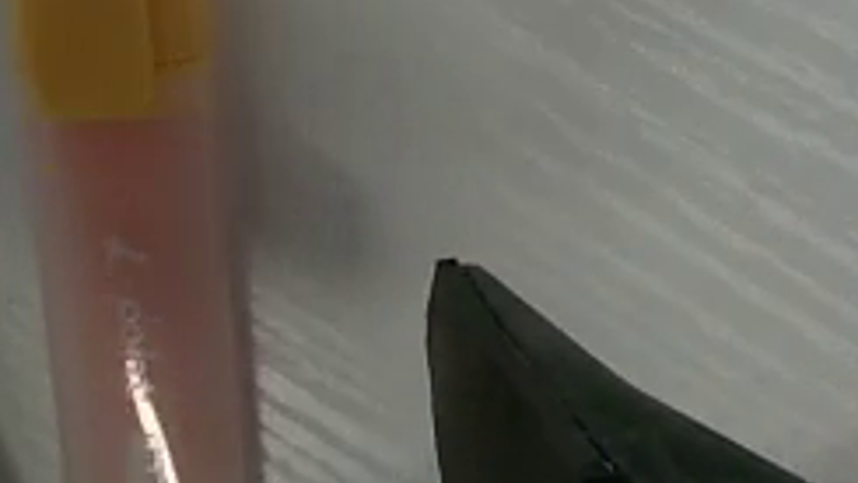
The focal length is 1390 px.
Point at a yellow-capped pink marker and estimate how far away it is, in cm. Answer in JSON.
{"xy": [124, 145], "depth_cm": 15.8}
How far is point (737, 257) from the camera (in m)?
0.166
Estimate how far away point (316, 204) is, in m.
0.173
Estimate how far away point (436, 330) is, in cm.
14.6
